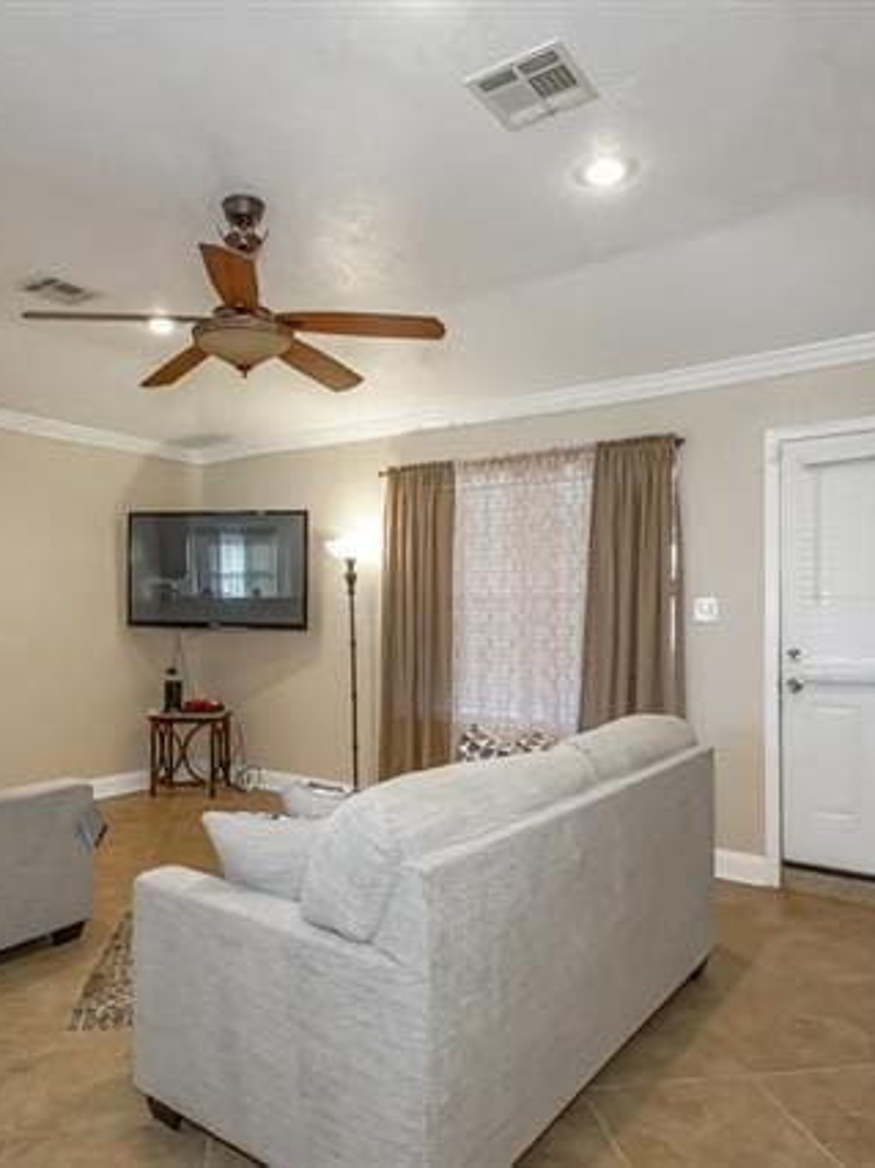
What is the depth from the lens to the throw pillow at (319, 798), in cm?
225.0
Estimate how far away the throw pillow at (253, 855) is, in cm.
203.1
